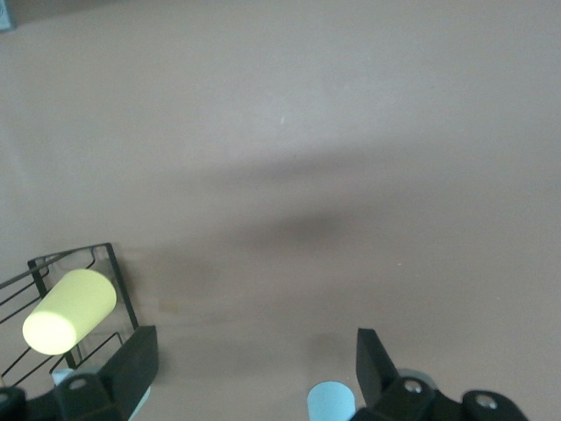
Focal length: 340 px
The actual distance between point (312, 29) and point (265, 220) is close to 25.8 cm.
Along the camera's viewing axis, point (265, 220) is 48.5 cm out.
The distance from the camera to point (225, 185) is 47.7 cm.
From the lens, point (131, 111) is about 46.2 cm away.
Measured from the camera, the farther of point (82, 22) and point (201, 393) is point (201, 393).
